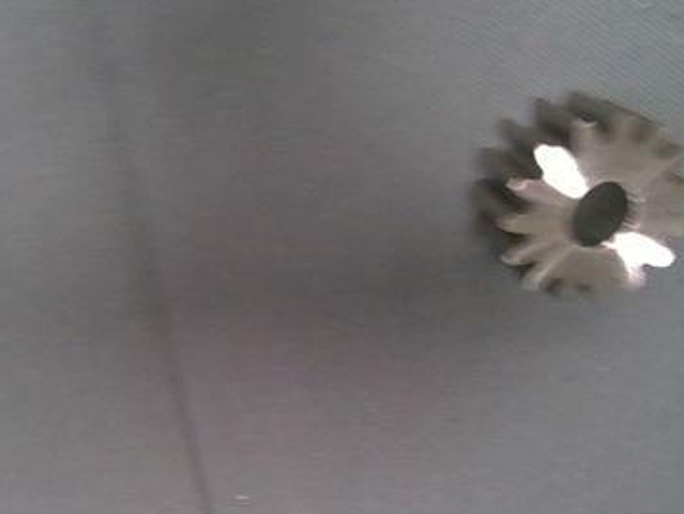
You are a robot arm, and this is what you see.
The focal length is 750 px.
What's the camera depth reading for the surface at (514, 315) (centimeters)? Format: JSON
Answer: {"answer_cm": 20.8}
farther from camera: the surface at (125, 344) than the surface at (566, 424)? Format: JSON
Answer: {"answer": false}
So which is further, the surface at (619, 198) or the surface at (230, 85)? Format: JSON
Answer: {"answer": "surface at (619, 198)"}
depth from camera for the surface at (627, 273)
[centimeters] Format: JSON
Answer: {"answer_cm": 20.8}
